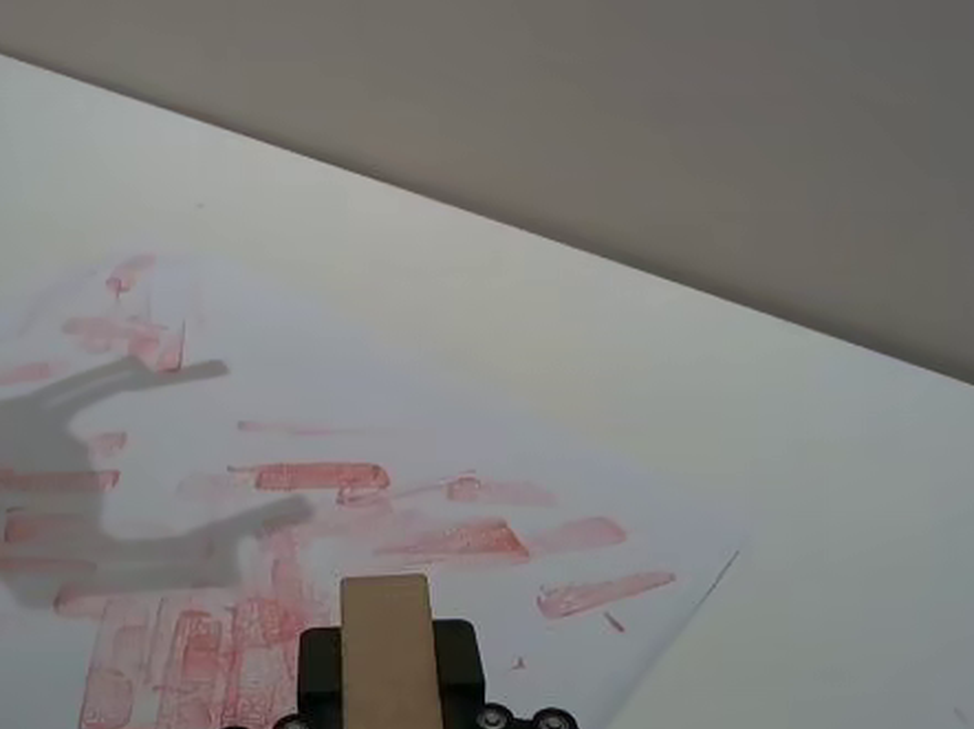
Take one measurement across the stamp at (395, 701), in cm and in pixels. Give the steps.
True span ≈ 1.7 cm
Edges: (341, 704), (438, 700)
Span in pixels = √((438 - 341)² + (704 - 700)²) = 97 px
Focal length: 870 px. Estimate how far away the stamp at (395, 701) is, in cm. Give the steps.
Depth = focal length · true span / span in pixels = 870 · 1.7 / 97 = 15.2 cm
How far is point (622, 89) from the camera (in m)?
0.378
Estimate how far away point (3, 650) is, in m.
0.227
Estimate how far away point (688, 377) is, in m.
0.336
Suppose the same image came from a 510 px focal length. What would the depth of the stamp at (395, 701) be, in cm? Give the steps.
Depth = focal length · true span / span in pixels = 510 · 1.7 / 97 = 8.9 cm
